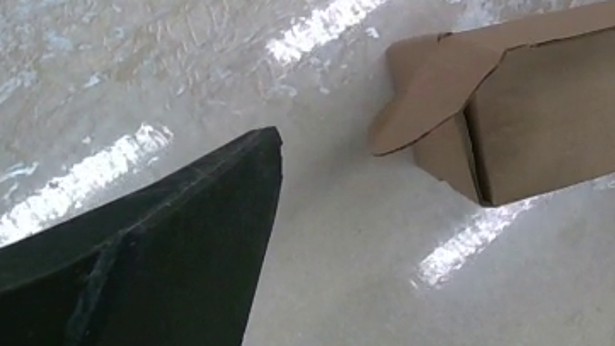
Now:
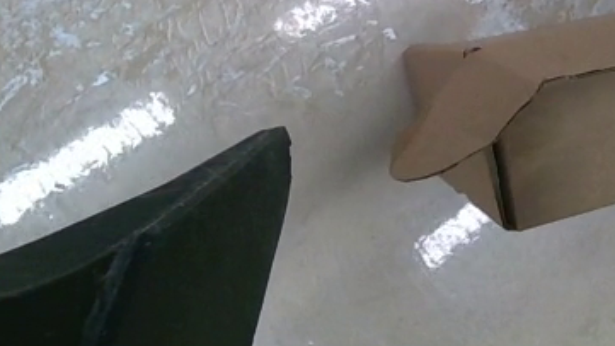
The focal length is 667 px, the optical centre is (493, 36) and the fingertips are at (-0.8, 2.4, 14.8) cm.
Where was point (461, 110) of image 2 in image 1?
[433, 85]
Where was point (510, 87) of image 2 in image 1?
[477, 59]
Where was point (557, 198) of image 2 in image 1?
[530, 174]
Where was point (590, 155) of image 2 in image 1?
[562, 132]
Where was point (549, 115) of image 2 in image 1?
[522, 93]
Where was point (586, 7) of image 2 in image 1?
[563, 4]
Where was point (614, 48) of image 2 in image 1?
[576, 24]
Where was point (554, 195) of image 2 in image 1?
[527, 170]
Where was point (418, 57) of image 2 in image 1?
[398, 51]
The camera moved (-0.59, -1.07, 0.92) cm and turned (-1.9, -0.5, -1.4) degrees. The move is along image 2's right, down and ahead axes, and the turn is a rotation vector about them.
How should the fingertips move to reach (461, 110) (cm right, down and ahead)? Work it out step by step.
Match in image 1: (433, 85)
Lens distortion: small
Without the rotation = (433, 85) rotated by (1.9, 0.5, 1.4) degrees = (438, 61)
Shift in y = 61 - 110 = -49 px
Pixels from centre = 61 - 36 = 25 px
Depth = (focal length * move down - pixels from centre * move ahead) / shift = (667 * (-1.07) - 25 * 0.92) / (-49) = (-713.69 - 23) / (-49) = -736.69 / (-49) = 15.0 cm
Right of the camera = (x - centre x) * depth / focal length = (461 - 493) * 15.0 / 667 = -0.7 cm
Down from the camera = (y - centre y) * depth / focal length = (110 - 36) * 15.0 / 667 = 1.7 cm
From the fingertips = (right, down, depth) - fingertips = (-0.7, 1.7, 15.0) - (-0.8, 2.4, 14.8) = (0.1, -0.7, 0.2) cm
Between the fingers? maybe
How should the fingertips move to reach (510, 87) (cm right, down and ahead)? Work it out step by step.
Match in image 1: (477, 59)
Lens distortion: small
Without the rotation = (477, 59) rotated by (1.9, 0.5, 1.4) degrees = (483, 37)
Shift in y = 37 - 87 = -50 px
Pixels from centre = 37 - 36 = 1 px
Depth = (focal length * move down - pixels from centre * move ahead) / shift = (667 * (-1.07) - 1 * 0.92) / (-50) = (-713.69 - 0.92) / (-50) = -714.61 / (-50) = 14.3 cm
Right of the camera = (x - centre x) * depth / focal length = (510 - 493) * 14.3 / 667 = 0.4 cm
Down from the camera = (y - centre y) * depth / focal length = (87 - 36) * 14.3 / 667 = 1.1 cm
From the fingertips = (right, down, depth) - fingertips = (0.4, 1.1, 14.3) - (-0.8, 2.4, 14.8) = (1.2, -1.3, -0.5) cm
Between the fingers? maybe
